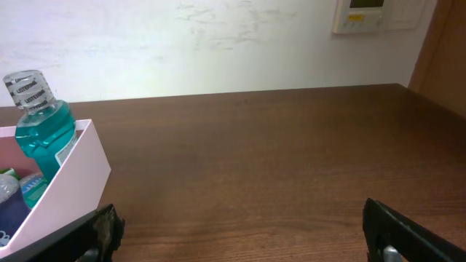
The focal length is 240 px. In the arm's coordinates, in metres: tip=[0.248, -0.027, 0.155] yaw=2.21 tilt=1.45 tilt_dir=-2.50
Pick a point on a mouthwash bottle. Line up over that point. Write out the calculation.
Mouthwash bottle: pixel (46, 132)
Going straight down, the gripper lands: below the picture
Offset right in the picture ≈ -0.192 m
Offset up in the picture ≈ 0.139 m
Picture right, in the arm's axes = (cos(yaw), sin(yaw)) = (cos(2.21), sin(2.21)) = (-0.597, 0.803)
Picture up, in the arm's axes = (-sin(yaw), cos(yaw)) = (-0.803, -0.597)
Move = offset right × picture right + offset up × picture up = -0.192 × (-0.597, 0.803) + 0.139 × (-0.803, -0.597) = (0.003, -0.237) m
Target = tip + move = (0.248, -0.027) + (0.003, -0.237) = (0.251, -0.264) m
Distance to move = √(0.003² + (-0.237)²) = 0.237 m
Already lined up (within 0.02 m)? 0.237 ≥ 0.02, so no
